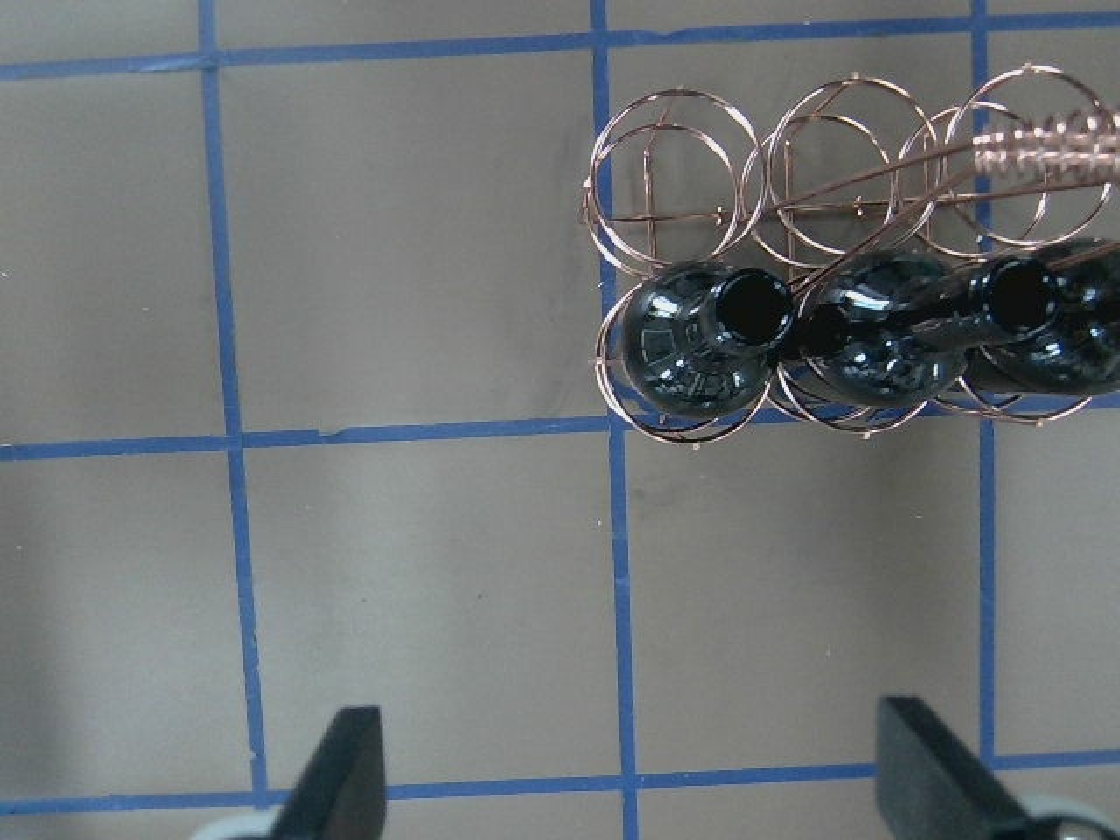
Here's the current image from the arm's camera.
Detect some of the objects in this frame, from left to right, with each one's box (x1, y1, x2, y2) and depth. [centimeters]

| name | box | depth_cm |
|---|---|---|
| dark glass bottle | [621, 262, 793, 420] | 32.0 |
| dark glass bottle | [784, 252, 1055, 408] | 33.0 |
| dark glass bottle | [966, 238, 1120, 396] | 34.5 |

